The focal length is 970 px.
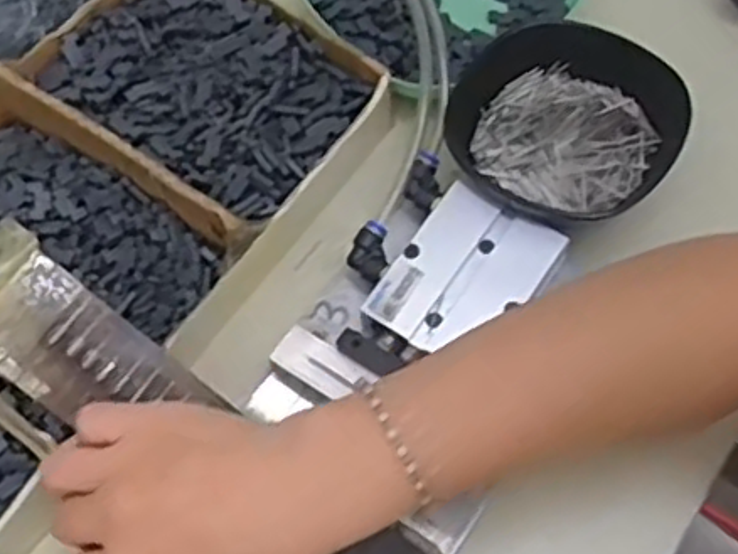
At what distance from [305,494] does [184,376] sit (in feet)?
0.32

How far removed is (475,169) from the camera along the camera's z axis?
469 mm

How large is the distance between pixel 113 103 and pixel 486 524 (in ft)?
0.90

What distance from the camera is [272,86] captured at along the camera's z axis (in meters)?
0.49

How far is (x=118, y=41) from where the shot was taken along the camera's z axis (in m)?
0.51

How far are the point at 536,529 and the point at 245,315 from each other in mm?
181

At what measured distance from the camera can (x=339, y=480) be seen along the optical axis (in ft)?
1.14

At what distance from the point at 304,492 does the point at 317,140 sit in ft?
0.64

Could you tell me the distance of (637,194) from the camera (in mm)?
465

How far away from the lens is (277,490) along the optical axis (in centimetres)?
35.3

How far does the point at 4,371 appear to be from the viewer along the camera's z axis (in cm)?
40.0

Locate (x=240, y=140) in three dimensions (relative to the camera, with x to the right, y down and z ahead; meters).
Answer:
(-0.064, -0.068, 0.481)

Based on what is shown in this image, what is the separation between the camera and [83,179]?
0.47m

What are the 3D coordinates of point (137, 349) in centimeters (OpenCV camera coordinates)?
(-9.9, 3.1, 41.6)

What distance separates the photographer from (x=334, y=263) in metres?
0.49

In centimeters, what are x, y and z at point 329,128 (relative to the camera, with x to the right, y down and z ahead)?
(-2.0, -7.4, 48.4)

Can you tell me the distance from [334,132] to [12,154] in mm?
159
